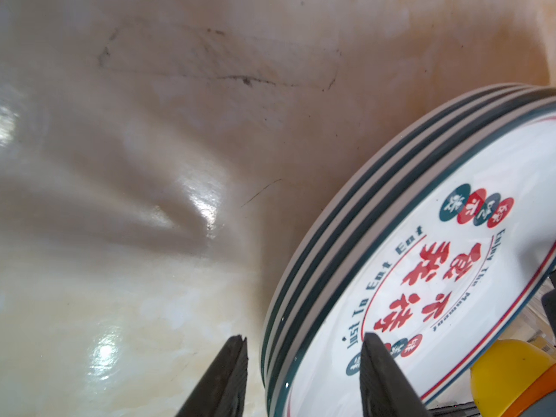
In this picture, how far from the camera is the plates near (463, 256)? A rough figure will do.
Answer:
About 0.16 m
depth from camera for the surface at (310, 279)
A rough figure will do.
Answer:
About 0.09 m
distance camera the surface at (460, 5)
A rough figure will do.
Answer:
About 0.10 m
Compute the depth difference, the surface at (381, 79) minus the surface at (194, 52). A rough figure will do.
Answer:
About 0.03 m
Tell me the distance from the viewpoint to the surface at (413, 86). A rough figure will do.
Answer:
About 0.11 m
Less than 0.03 m between the lens and the surface at (218, 391)?
Answer:
No
At what distance from the camera does the surface at (327, 15) appear? A rough figure will do.
Answer:
About 0.08 m
